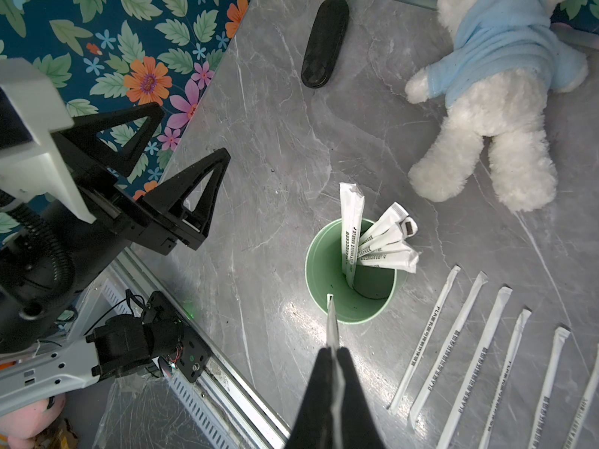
[request] Quick one: the surface at [106, 382] nearer the lens than the surface at [233, 373]?
A: Yes
B: No
[reply] B
[request] What's the camera depth reading for the surface at [368, 262]?
A: 170.1 centimeters
B: 94.8 centimeters
C: 29.5 centimeters
D: 52.8 centimeters
[reply] C
[request] Is the surface at [200, 373] farther from the camera than the surface at [388, 211]?
A: Yes
B: No
[reply] A
[request] What is the depth value of the surface at [68, 260]?
A: 20.2 centimeters
B: 43.5 centimeters
C: 93.7 centimeters
[reply] A
[request] Work out how far the surface at [388, 211] is from the surface at [368, 262].
A: 2.3 centimeters
B: 10.2 centimeters
C: 21.4 centimeters
D: 4.9 centimeters
[reply] B
